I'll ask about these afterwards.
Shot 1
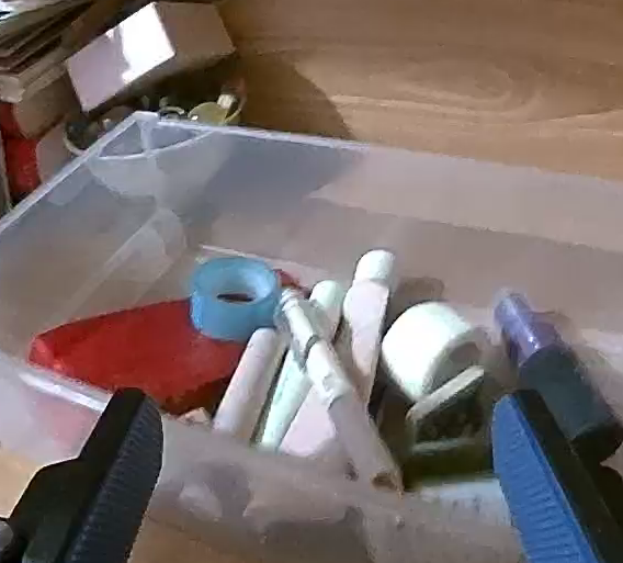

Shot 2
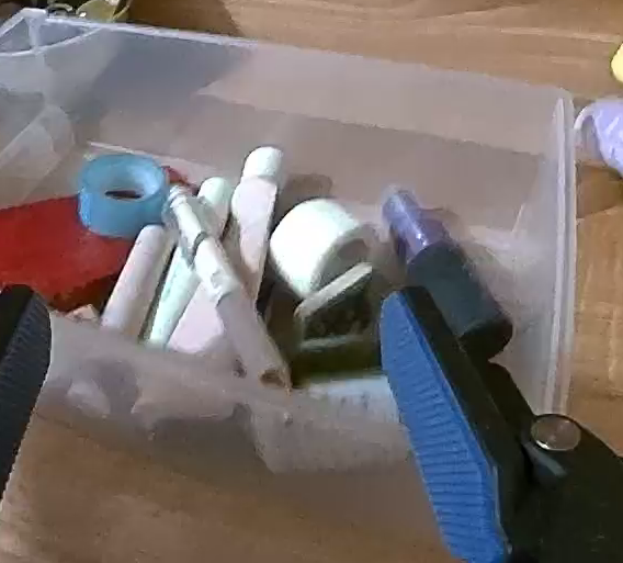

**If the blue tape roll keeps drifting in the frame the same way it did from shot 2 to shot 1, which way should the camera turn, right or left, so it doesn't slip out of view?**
right

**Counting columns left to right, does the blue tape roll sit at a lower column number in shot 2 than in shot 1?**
yes

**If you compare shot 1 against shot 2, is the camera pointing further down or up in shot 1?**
up

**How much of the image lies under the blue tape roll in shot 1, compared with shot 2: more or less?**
less

